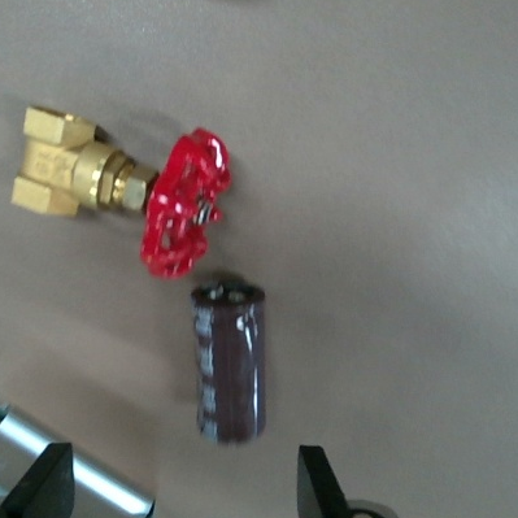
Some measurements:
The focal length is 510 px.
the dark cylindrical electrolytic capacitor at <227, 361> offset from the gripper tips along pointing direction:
3 centimetres
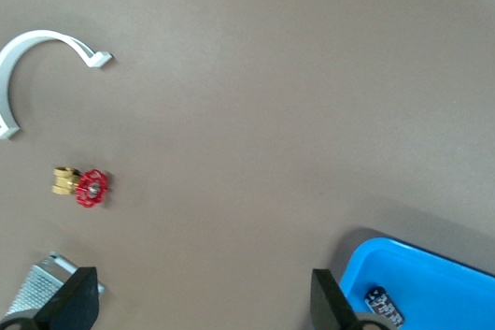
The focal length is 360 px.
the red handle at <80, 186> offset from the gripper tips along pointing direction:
30 centimetres
